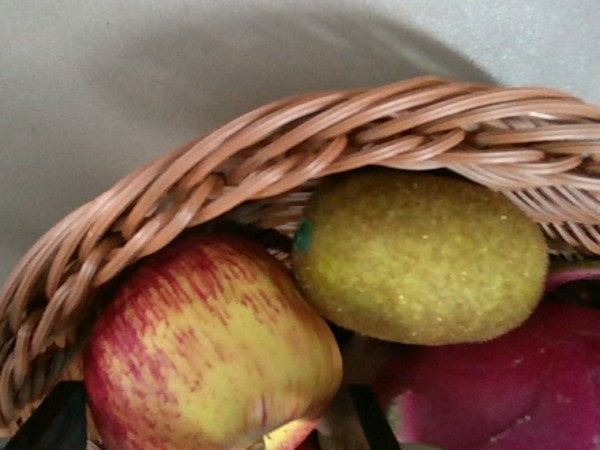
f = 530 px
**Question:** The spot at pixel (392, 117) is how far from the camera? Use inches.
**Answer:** About 4 in

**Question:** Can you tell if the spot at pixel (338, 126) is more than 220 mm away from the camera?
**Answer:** No

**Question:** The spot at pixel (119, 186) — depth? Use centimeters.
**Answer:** About 11 cm

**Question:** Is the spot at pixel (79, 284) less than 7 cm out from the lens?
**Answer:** No

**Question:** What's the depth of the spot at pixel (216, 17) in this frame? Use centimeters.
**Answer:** About 15 cm

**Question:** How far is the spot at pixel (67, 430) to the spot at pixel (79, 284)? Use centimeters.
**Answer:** About 5 cm

